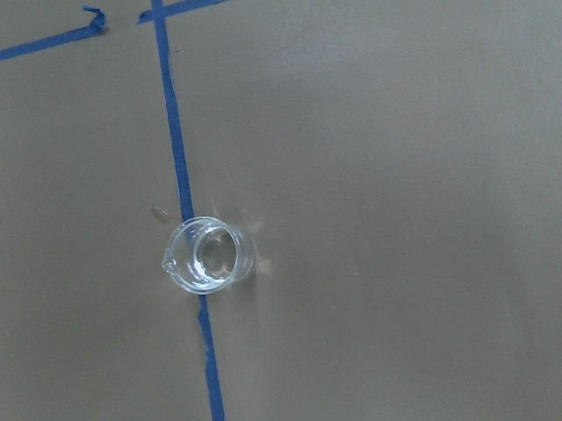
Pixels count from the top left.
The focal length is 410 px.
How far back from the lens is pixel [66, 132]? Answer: Its depth is about 34.8 cm.
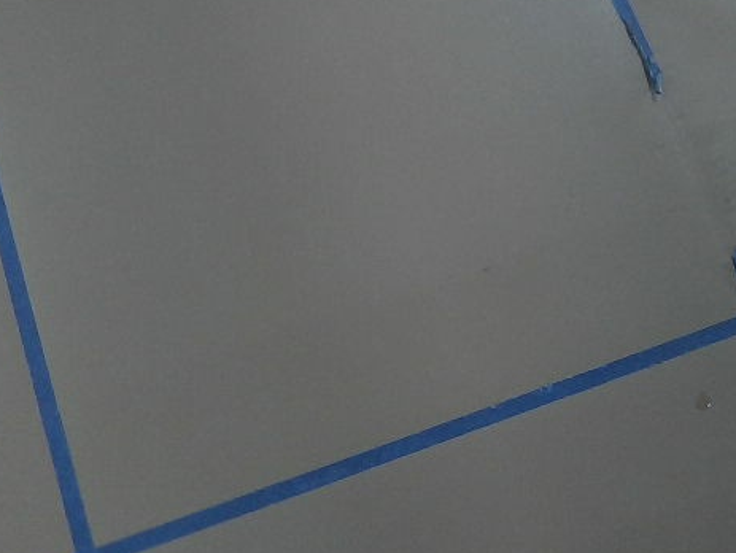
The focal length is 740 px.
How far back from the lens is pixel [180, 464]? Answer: Its depth is about 42.0 cm.
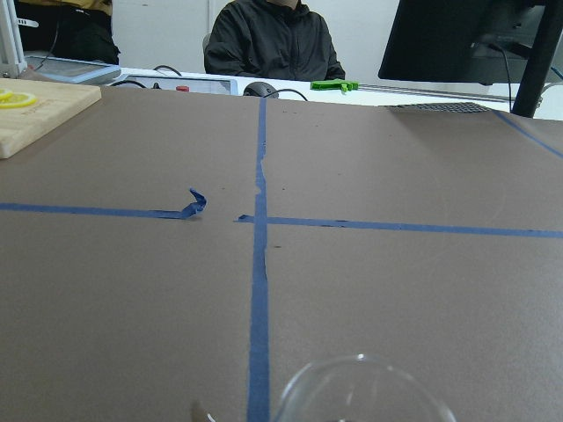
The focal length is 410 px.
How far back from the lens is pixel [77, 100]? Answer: Its depth is about 51.2 cm.
